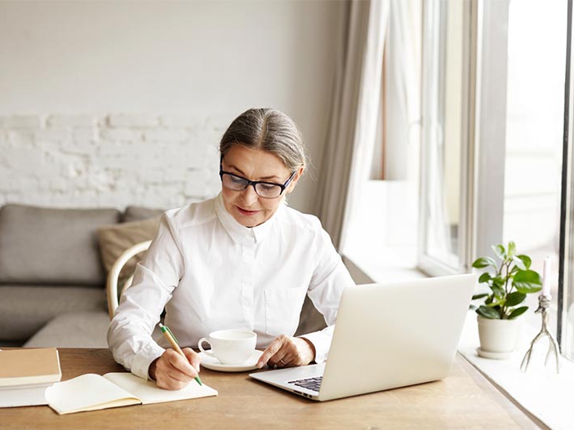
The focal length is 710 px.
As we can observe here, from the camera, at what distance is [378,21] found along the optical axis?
326 centimetres

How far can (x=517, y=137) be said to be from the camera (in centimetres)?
228

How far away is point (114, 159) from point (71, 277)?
771mm

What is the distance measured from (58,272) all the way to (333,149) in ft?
5.33

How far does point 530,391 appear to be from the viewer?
153cm

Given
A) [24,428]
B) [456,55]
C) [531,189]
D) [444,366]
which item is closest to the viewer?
[24,428]

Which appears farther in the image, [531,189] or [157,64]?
[157,64]

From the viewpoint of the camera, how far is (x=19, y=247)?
12.6ft

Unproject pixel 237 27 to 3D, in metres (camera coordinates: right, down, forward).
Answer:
(-0.29, -1.10, 4.18)

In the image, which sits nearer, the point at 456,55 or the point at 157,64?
the point at 456,55

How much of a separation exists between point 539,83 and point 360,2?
1659 mm

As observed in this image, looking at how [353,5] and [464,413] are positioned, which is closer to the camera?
[464,413]

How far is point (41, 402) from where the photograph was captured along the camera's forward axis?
3.77 ft

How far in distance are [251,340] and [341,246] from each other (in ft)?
7.22

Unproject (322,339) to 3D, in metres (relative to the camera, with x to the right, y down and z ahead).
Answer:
(0.07, 0.26, 1.48)

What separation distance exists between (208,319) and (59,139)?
2.81 metres

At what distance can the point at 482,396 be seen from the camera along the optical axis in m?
1.24

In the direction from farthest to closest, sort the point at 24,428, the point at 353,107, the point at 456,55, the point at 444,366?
the point at 353,107, the point at 456,55, the point at 444,366, the point at 24,428

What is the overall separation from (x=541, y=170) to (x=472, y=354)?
719 millimetres

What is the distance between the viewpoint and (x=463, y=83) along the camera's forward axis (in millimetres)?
2434

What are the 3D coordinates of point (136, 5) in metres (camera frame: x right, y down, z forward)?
(-0.87, -1.22, 4.14)

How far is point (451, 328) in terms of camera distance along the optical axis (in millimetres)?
1283

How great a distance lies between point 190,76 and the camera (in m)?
4.19
